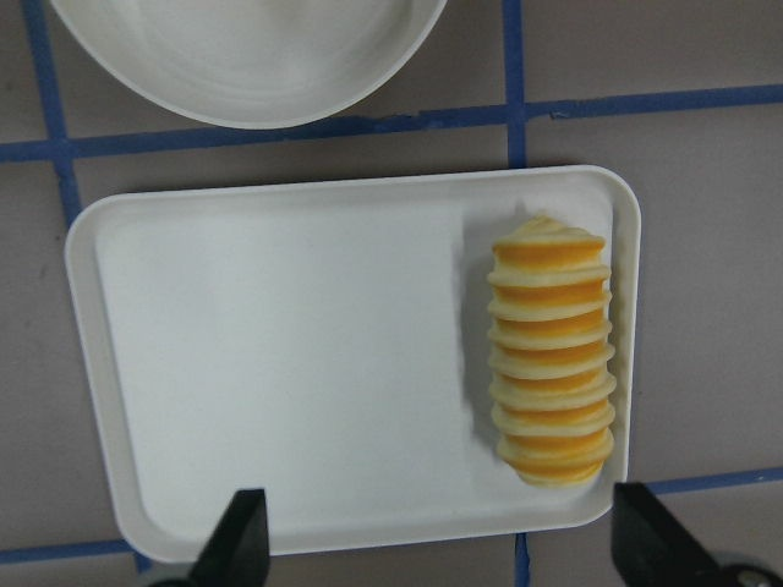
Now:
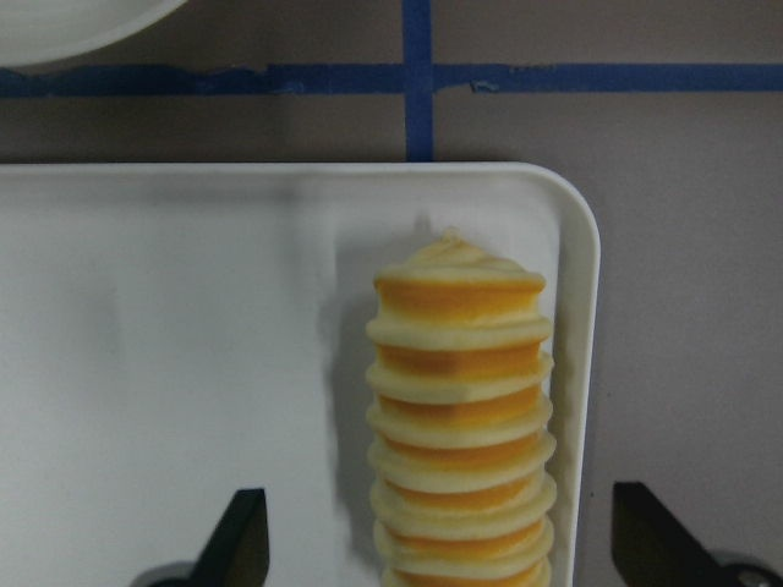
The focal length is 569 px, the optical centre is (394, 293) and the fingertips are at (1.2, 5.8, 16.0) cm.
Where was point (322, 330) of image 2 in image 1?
[455, 282]
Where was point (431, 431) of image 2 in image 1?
[534, 339]
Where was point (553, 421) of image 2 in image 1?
[612, 335]
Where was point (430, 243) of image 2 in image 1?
[528, 221]
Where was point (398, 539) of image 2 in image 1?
[512, 414]
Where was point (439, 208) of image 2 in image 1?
[531, 197]
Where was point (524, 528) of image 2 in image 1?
[595, 403]
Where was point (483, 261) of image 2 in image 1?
[564, 230]
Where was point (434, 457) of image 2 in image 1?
[537, 356]
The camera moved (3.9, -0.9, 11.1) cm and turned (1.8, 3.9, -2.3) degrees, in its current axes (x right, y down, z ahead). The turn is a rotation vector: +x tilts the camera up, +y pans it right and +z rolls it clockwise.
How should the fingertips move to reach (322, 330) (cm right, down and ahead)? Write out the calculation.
Same point in image 1: (455, 282)
Lens distortion: small
Without the rotation = (455, 282) rotated by (-1.8, -3.9, 2.3) degrees = (416, 302)
Shift in x = 416 - 322 = 94 px
Pixels from centre = 416 - 394 = 22 px
Depth = (focal length × move right - pixels from centre × move ahead) / shift = (569 × 3.9 - 22 × 11.1) / 94 = (2219.1 - 244.2) / 94 = 1974.9 / 94 = 21.0 cm
Right of the camera = (x - centre x) × depth / focal length = (322 - 394) × 21.0 / 569 = -2.7 cm
Down from the camera = (y - centre y) × depth / focal length = (330 - 293) × 21.0 / 569 = 1.4 cm
From the fingertips = (right, down, depth) - fingertips = (-2.7, 1.4, 21.0) - (1.2, 5.8, 16.0) = (-3.9, -4.4, 5.0) cm
Would the fingertips close on that exact spot? no
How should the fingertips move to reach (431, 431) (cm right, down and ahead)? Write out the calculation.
Same point in image 1: (534, 339)
Lens distortion: small
Without the rotation = (534, 339) rotated by (-1.8, -3.9, 2.3) degrees = (492, 361)
Shift in y = 361 - 431 = -70 px
Pixels from centre = 361 - 293 = 68 px
Depth = (focal length × move down - pixels from centre × move ahead) / shift = (569 × (-0.9) - 68 × 11.1) / (-70) = (-512.1 - 754.8) / (-70) = -1266.9 / (-70) = 18.1 cm
Right of the camera = (x - centre x) × depth / focal length = (431 - 394) × 18.1 / 569 = 1.2 cm
Down from the camera = (y - centre y) × depth / focal length = (431 - 293) × 18.1 / 569 = 4.4 cm
From the fingertips = (right, down, depth) - fingertips = (1.2, 4.4, 18.1) - (1.2, 5.8, 16.0) = (0.0, -1.4, 2.1) cm
Would the fingertips close on that exact spot? no
